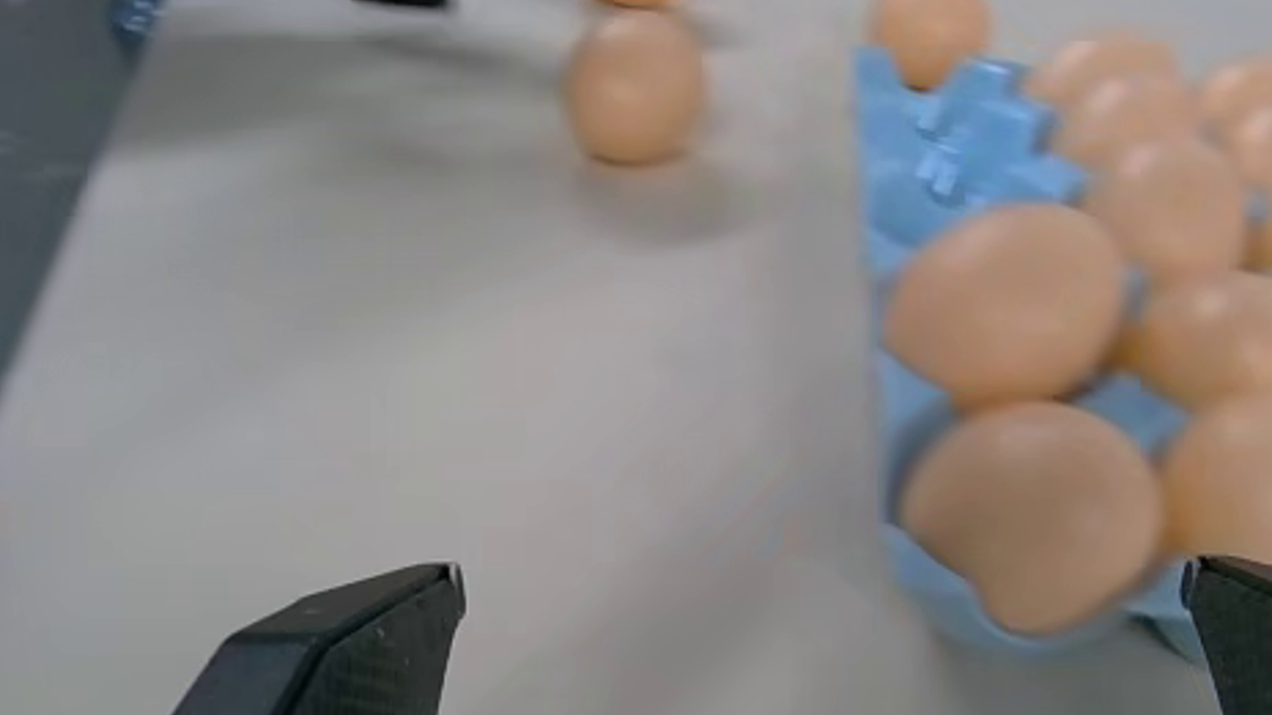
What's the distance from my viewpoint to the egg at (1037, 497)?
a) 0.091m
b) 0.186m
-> b) 0.186m
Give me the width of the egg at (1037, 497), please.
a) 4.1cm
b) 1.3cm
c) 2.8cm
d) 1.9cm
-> a) 4.1cm
